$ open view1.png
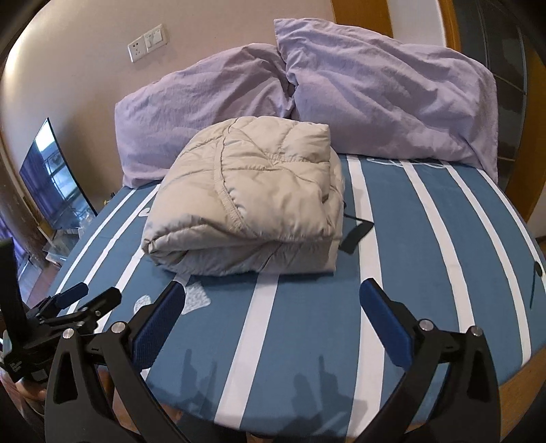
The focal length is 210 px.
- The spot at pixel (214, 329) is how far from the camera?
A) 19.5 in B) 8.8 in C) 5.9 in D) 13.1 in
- B
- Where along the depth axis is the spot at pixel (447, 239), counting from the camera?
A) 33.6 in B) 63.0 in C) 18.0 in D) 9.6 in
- D
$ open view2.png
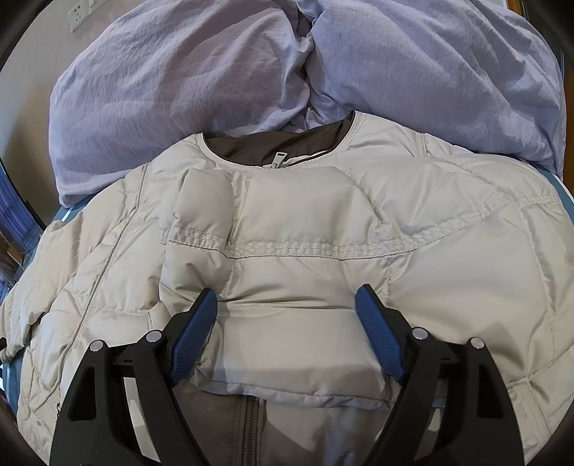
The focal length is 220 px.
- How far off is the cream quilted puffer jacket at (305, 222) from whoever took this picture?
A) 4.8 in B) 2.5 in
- A
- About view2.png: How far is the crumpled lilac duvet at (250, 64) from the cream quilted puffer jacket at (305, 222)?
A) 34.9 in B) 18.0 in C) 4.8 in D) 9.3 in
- D
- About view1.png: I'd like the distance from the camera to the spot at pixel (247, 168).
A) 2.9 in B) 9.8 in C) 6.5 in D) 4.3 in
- B
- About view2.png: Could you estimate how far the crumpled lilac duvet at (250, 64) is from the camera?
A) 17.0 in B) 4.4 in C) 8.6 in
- C
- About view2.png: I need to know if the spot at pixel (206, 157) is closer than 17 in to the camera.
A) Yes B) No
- A
